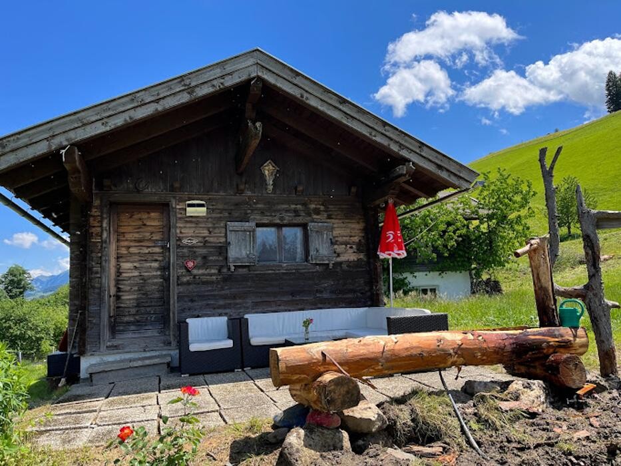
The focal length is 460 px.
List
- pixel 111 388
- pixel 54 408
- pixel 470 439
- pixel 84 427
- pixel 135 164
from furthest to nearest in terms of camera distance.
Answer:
pixel 135 164
pixel 111 388
pixel 54 408
pixel 84 427
pixel 470 439

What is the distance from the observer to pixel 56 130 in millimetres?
5156

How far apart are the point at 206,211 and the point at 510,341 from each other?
4.80 m

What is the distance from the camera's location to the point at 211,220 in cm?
721

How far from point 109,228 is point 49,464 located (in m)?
4.17

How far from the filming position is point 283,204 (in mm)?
7617

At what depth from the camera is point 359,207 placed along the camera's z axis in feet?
26.4

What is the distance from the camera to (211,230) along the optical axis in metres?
7.20

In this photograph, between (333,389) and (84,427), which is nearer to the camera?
(333,389)

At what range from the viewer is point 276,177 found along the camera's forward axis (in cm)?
762

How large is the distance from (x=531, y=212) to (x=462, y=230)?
2.93 metres

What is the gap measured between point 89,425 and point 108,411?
470 millimetres

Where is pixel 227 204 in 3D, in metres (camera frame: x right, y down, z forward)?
(-1.33, -0.47, 7.32)

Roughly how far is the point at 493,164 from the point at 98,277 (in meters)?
56.9

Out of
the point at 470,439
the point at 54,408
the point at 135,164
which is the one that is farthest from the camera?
the point at 135,164

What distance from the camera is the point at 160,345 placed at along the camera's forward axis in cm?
666

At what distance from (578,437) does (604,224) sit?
265 centimetres

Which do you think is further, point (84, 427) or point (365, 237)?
point (365, 237)

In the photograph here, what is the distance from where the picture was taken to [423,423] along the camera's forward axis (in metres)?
3.35

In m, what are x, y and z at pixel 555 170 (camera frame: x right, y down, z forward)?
(21.77, -5.53, 40.44)

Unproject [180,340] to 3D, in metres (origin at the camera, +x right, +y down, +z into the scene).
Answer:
(-1.74, 1.43, 6.06)

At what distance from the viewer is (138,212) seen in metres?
7.02

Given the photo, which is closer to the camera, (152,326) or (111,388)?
(111,388)
